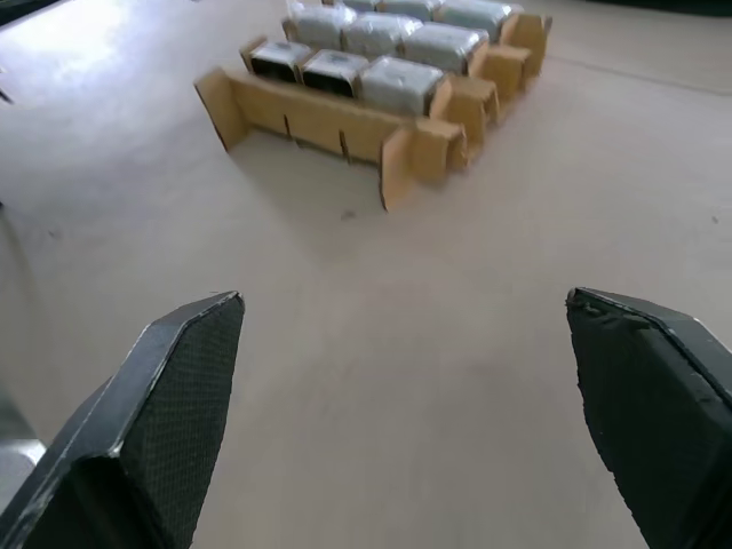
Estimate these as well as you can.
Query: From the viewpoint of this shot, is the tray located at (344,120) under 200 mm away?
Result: no
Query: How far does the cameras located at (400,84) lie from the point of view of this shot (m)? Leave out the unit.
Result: 0.255
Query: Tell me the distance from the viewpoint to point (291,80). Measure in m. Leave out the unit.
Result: 0.294
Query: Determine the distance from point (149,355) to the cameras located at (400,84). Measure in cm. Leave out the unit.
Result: 23.0
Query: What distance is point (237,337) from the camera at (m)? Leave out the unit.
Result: 0.099
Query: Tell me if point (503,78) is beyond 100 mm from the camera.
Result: yes
